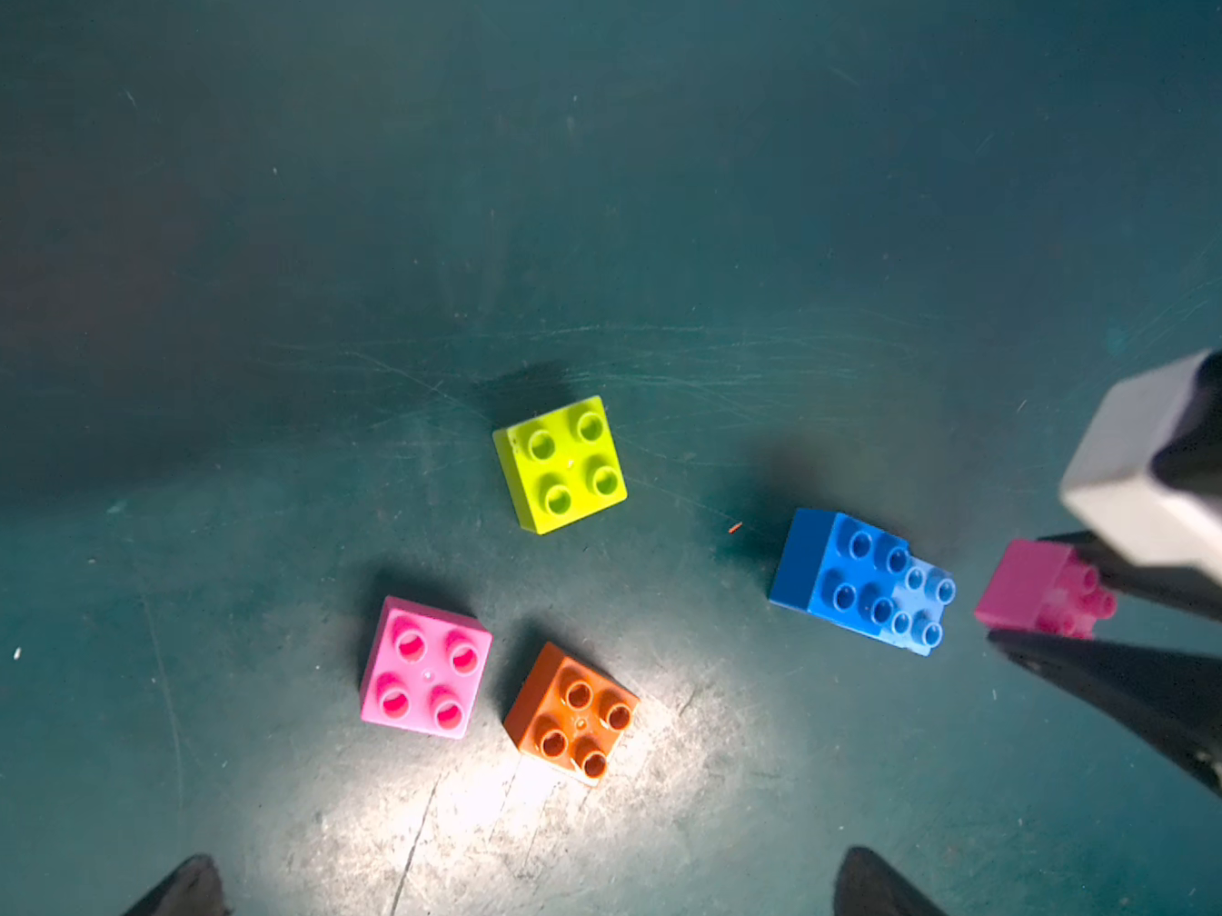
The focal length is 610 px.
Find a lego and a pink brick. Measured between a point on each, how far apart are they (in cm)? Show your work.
Lego: at (433, 645), depth ≈ 17.8 cm
Pink brick: at (1045, 592), depth ≈ 20.4 cm
Gap across the image ≈ 20.0 cm
Depth gap = 20.4 - 17.8 = 2.6 cm
Total distance = √(gap across the image² + depth gap²) = √(20.0² + 2.6²) = 20.2 cm
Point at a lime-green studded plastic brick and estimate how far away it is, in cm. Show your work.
Position in the image: (554, 453)
Opposite edges: (509, 486), (614, 449)
Apparent size = √((614 - 509)² + (486 - 449)²) = 111 px
Actual size ≈ 3.4 cm
Distance from the camera = focal length × actual size / apparent size = 610 × 3.4 / 111 = 18.7 cm
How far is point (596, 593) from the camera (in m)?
0.209
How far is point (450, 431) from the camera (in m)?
0.190
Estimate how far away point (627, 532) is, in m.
0.210
